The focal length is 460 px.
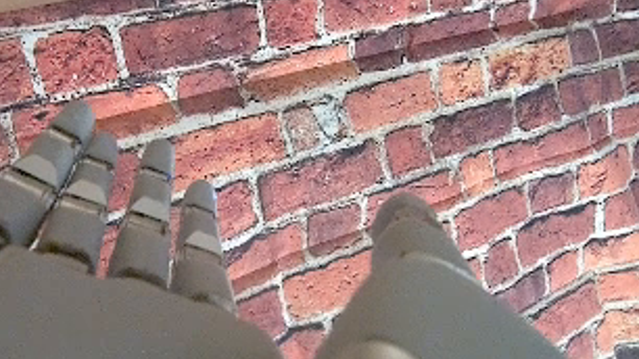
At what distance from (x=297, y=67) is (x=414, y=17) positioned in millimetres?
213

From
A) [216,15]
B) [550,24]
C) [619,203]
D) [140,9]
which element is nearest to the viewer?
[140,9]

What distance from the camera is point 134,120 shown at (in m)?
0.487

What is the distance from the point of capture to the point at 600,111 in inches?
38.18

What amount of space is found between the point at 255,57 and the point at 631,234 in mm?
795

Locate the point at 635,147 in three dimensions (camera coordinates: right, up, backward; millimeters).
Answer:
(552, 56, -1027)

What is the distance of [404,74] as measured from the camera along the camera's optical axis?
0.719 m

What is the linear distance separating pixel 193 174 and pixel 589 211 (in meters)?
0.733

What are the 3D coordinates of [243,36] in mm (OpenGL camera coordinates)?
(-96, 164, -568)

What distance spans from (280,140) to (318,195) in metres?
0.087

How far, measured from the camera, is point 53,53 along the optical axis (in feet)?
1.387

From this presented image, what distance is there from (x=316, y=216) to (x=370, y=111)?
156 mm

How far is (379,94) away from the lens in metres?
0.688

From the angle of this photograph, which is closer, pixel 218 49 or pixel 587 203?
pixel 218 49

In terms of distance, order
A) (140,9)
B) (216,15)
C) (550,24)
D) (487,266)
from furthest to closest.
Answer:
(550,24), (487,266), (216,15), (140,9)

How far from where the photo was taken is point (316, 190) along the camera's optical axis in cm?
62.7

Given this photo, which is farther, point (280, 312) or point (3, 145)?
point (280, 312)

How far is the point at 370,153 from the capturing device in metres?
0.673

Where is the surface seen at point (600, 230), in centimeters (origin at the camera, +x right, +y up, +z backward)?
(46.8, -8.1, -96.8)

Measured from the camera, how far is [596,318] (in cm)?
96.6

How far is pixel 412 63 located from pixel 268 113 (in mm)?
254

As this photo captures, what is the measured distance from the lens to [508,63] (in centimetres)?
83.8
